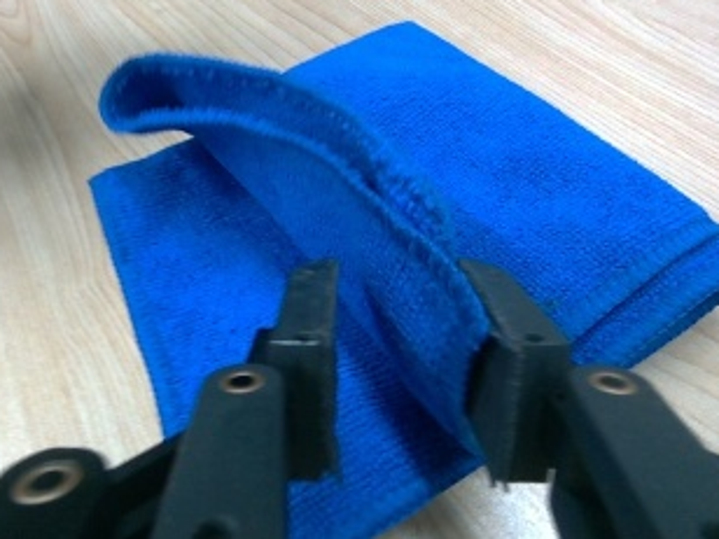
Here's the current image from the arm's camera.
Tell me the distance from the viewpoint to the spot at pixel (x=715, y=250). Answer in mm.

That's 128 mm.

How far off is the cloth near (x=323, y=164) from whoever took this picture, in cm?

Somewhere near 11.0 cm.

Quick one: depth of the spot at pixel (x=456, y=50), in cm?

Its depth is about 19.2 cm.

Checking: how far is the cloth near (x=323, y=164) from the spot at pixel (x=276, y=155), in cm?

Best guess: 2.0 cm.

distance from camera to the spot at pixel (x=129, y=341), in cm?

Estimated at 15.7 cm.

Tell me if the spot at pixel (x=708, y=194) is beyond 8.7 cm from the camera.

Yes.

